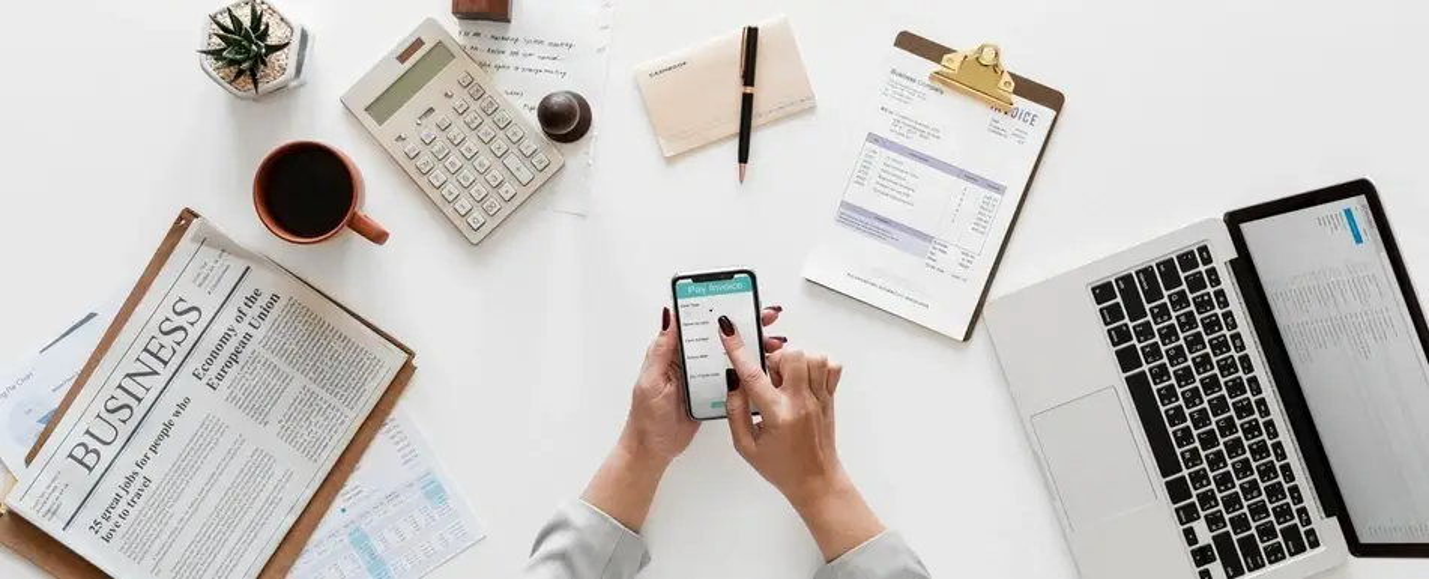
1. Figure out the length of the black pen. Answer in m. Use a full sentence.
Based on the photo, the length of the black pen is estimated at 0.14 metres.
2. Figure out the length of the clipboard with invoice @ x=933, y=191. Answer in m. Use a full sentence.
Based on the photo, the length of the clipboard with invoice @ x=933, y=191 is estimated at 0.24 metres.
3. Figure out the length of the calculator. Answer in m. Use a full sentence.
Based on the photo, the length of the calculator is estimated at 0.18 metres.
